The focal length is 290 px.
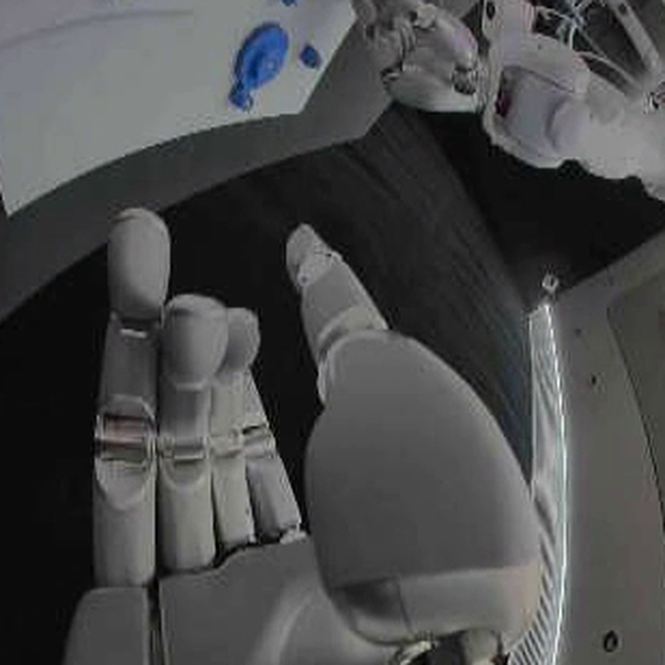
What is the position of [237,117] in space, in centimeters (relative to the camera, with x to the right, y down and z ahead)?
(-10.4, -20.3, 29.5)

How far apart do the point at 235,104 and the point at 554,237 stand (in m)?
3.181

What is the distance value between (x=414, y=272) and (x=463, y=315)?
409mm

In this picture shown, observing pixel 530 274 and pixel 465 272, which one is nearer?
pixel 465 272

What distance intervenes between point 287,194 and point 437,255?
0.955 metres

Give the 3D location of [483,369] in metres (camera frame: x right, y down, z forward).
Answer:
(0.822, 0.142, 1.464)

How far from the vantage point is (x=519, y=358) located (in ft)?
6.292

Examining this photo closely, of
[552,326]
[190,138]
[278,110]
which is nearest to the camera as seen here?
[190,138]

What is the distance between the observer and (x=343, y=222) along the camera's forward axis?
115.7cm

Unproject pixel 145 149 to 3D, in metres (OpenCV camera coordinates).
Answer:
(-0.172, -0.145, 0.221)

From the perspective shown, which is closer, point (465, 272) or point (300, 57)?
point (300, 57)

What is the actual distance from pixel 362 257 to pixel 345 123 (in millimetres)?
575

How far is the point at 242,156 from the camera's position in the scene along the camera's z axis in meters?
0.383

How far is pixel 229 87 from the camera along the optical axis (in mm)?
245

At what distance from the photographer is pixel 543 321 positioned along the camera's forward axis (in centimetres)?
242.8

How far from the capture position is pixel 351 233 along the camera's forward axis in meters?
1.166

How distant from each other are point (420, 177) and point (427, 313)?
102.4 cm

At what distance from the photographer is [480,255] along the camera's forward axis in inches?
83.50

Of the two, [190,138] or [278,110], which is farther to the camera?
[278,110]

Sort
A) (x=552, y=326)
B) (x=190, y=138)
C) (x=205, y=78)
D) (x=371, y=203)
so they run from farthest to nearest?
(x=552, y=326) → (x=371, y=203) → (x=190, y=138) → (x=205, y=78)

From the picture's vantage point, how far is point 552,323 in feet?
7.656

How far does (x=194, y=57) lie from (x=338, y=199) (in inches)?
41.94

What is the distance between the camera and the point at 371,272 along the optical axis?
1148 millimetres
